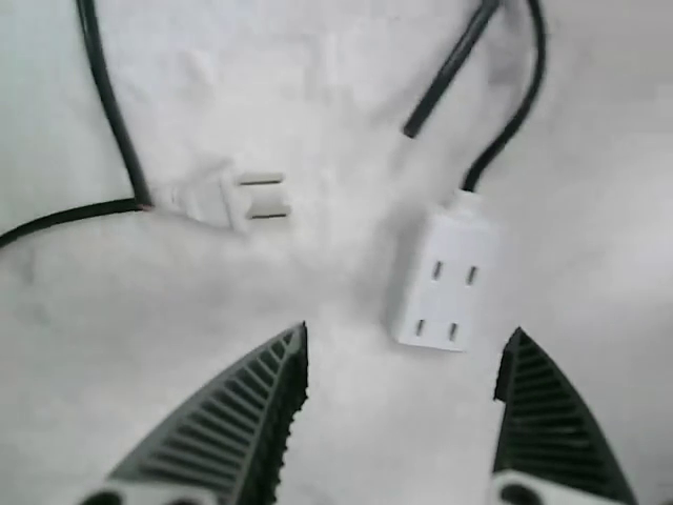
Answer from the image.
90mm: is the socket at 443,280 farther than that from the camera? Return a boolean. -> true
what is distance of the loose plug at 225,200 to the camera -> approx. 157mm
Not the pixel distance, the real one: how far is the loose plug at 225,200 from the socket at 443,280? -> approx. 81mm
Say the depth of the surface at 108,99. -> approx. 143mm
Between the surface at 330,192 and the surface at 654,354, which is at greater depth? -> the surface at 654,354
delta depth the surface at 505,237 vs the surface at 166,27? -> approx. 29mm
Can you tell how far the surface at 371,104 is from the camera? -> approx. 144mm
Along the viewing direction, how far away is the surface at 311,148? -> approx. 150mm
